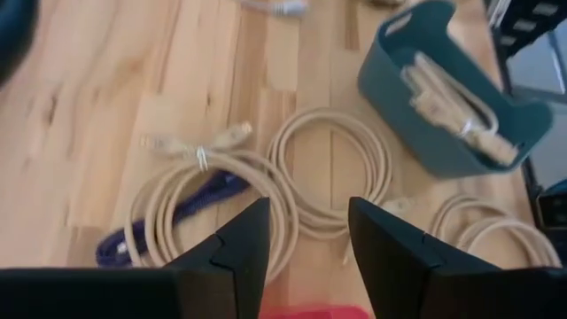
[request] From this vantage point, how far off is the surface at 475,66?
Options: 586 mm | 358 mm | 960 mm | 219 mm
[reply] 358 mm
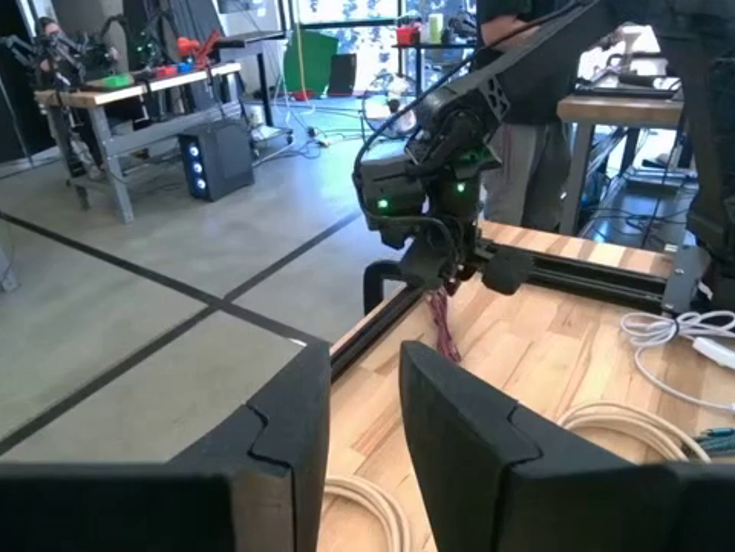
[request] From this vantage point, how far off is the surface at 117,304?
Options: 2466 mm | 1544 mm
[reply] 2466 mm
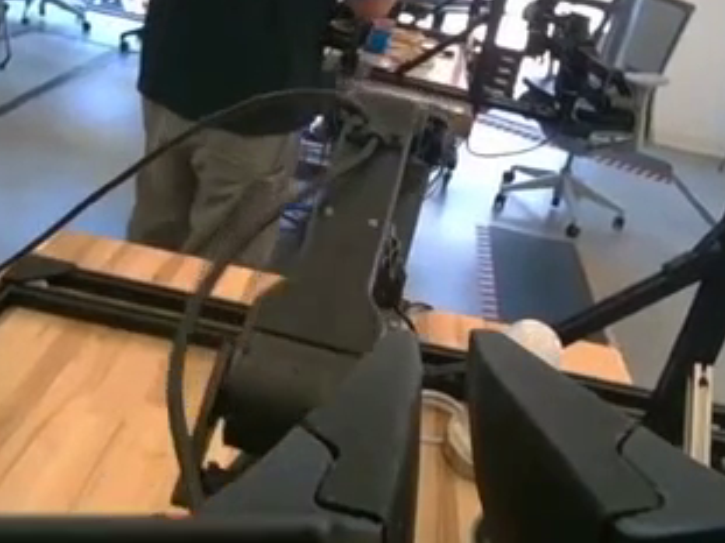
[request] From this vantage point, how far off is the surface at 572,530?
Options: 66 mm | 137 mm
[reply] 66 mm
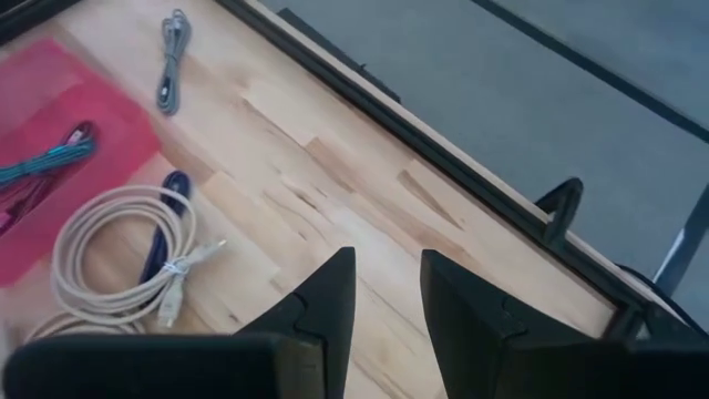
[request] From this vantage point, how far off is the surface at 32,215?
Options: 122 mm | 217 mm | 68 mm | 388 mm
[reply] 388 mm
